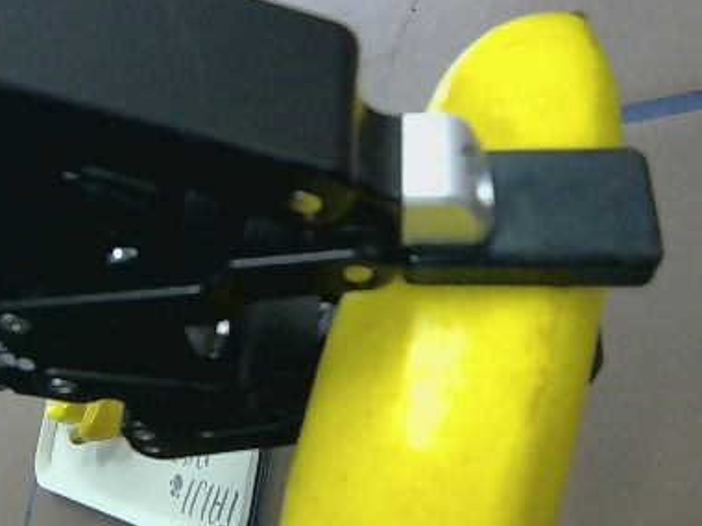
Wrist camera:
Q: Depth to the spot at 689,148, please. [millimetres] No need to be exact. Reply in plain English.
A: The depth is 415 millimetres.
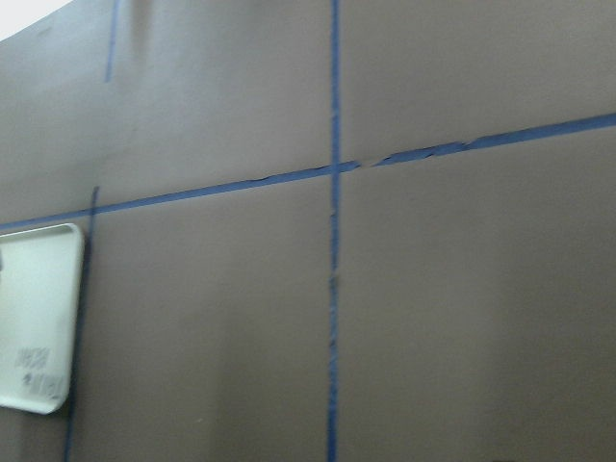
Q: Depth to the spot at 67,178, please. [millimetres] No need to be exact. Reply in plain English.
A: The depth is 705 millimetres.
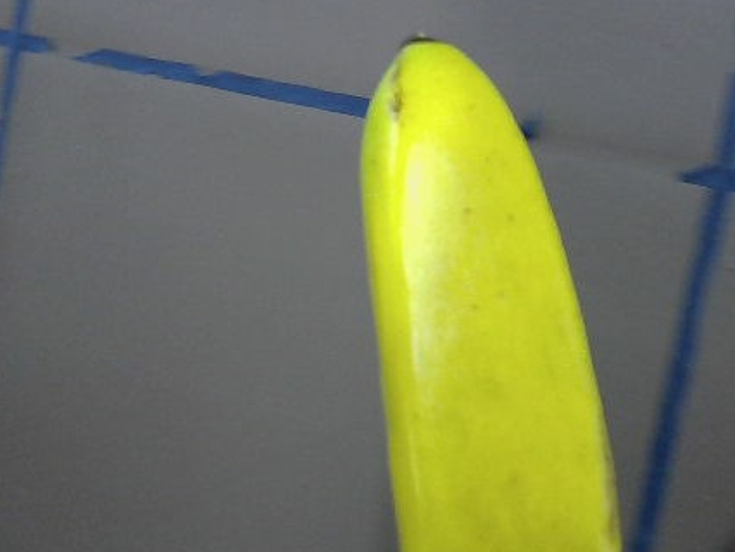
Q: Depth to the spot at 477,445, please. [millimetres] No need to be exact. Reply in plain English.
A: The depth is 128 millimetres.
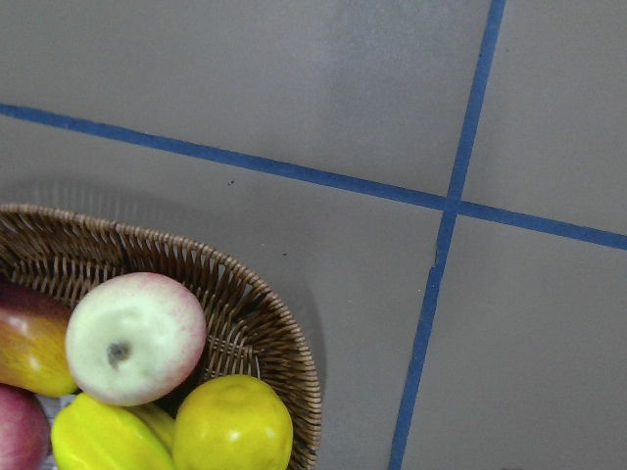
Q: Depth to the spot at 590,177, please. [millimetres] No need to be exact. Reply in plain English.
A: The depth is 322 millimetres.
